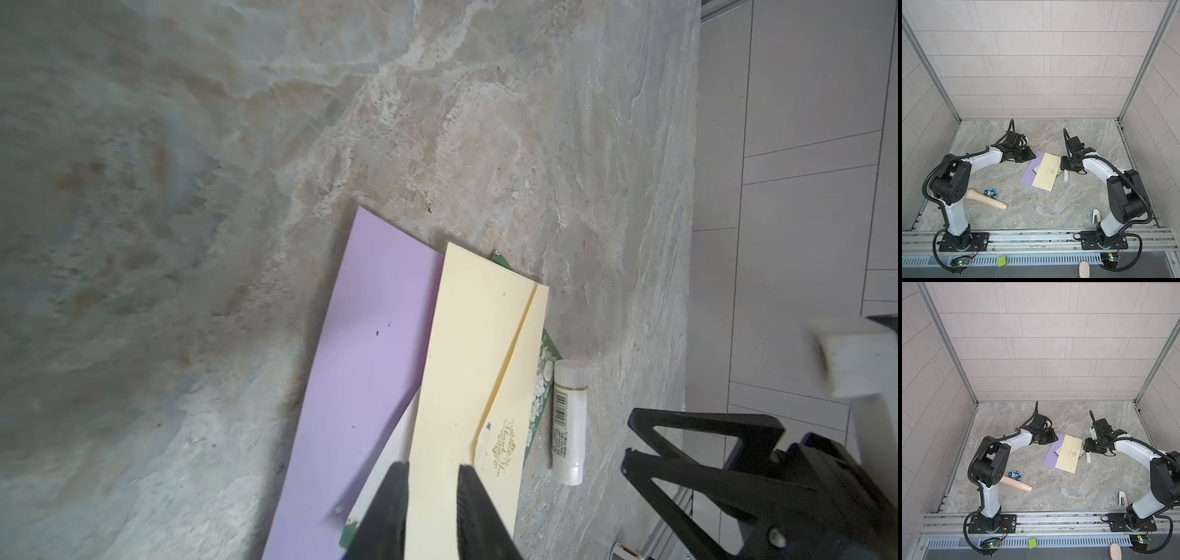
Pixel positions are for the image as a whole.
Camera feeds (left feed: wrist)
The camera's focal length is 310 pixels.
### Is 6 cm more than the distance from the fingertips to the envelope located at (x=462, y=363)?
no

